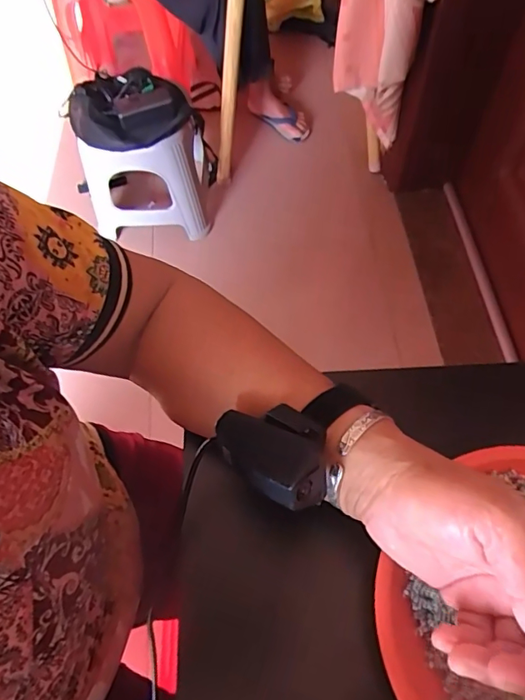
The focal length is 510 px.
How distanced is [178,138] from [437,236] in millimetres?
742

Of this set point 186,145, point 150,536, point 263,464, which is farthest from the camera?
point 186,145

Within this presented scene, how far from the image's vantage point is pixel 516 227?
1140 mm

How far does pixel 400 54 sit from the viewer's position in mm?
1085

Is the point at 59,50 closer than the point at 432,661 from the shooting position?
No

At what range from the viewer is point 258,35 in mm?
1404

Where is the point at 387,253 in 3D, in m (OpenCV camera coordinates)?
(0.341, -0.263, 1.390)

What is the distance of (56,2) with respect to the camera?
1.25 meters

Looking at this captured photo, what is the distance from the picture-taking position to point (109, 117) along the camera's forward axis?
1111mm

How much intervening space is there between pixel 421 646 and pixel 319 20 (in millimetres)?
1854

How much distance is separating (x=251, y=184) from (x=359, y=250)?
0.42m

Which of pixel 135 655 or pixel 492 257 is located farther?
pixel 492 257

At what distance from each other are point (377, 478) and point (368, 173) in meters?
1.41

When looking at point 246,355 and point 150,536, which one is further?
point 150,536

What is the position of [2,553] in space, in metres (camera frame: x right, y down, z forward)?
(-0.134, 0.106, 0.263)

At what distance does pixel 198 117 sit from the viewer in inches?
48.63

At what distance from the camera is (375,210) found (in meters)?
1.47

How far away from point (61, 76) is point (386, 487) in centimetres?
148.6

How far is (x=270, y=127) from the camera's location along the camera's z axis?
1543 millimetres

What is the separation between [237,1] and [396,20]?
436 mm

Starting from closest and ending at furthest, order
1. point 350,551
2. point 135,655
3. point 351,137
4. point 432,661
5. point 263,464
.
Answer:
point 263,464 < point 432,661 < point 350,551 < point 135,655 < point 351,137

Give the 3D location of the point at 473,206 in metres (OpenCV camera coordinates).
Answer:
(0.542, -0.369, 1.303)

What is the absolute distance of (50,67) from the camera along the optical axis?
135.4 cm
